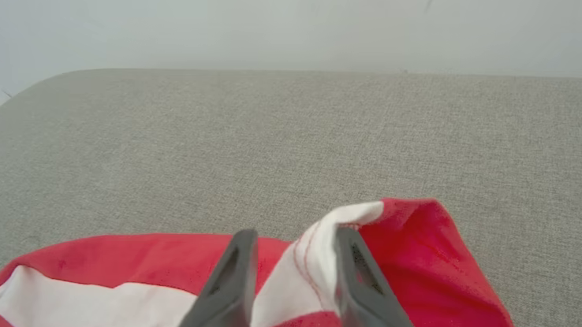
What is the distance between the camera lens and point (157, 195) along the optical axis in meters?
0.294

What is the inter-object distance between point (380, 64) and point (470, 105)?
0.866 feet

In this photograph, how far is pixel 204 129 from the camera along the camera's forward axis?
353 mm

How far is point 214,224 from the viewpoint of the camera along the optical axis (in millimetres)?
256

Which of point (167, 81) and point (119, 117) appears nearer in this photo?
point (119, 117)

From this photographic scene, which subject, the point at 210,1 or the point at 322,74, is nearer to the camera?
the point at 322,74

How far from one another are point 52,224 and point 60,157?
102mm

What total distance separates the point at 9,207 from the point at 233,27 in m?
0.401

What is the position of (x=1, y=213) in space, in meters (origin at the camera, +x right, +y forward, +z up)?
(-0.251, 0.335, -0.043)

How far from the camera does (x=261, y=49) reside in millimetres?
620

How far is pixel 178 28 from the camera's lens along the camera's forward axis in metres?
0.661

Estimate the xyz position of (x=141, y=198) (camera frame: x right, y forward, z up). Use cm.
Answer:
(-11.4, 29.7, -2.7)

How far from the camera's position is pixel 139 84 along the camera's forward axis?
477 mm

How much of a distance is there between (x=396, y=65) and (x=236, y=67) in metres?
0.259

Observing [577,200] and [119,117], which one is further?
[119,117]

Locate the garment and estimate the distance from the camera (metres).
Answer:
(63, 310), 0.211 metres

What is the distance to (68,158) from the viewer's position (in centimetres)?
37.4

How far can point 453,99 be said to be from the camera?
0.316m
